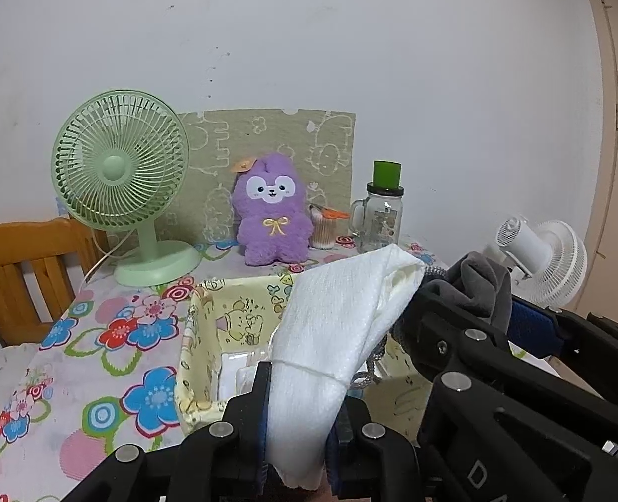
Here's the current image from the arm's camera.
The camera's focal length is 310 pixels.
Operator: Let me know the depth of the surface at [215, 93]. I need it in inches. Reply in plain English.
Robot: From the lens, the surface at [215, 93] is about 21.3 inches away.
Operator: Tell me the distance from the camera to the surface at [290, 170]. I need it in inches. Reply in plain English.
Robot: From the viewpoint of this photo, the surface at [290, 170] is 23.4 inches away.
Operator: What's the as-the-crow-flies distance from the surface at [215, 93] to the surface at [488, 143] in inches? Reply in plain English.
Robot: The distance from the surface at [215, 93] to the surface at [488, 143] is 27.2 inches.
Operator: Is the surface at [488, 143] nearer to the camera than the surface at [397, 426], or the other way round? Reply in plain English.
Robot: When the surface at [397, 426] and the surface at [488, 143] are compared by distance to the camera, the closer is the surface at [397, 426].
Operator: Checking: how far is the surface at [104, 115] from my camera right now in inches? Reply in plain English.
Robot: The depth at the surface at [104, 115] is 12.7 inches.
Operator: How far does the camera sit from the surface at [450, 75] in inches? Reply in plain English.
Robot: From the lens, the surface at [450, 75] is about 24.1 inches away.
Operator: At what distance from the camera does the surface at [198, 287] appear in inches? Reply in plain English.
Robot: In camera coordinates, the surface at [198, 287] has a depth of 10.8 inches.
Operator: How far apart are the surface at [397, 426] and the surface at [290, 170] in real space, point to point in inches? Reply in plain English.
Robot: The direct distance between the surface at [397, 426] and the surface at [290, 170] works out to 19.8 inches.
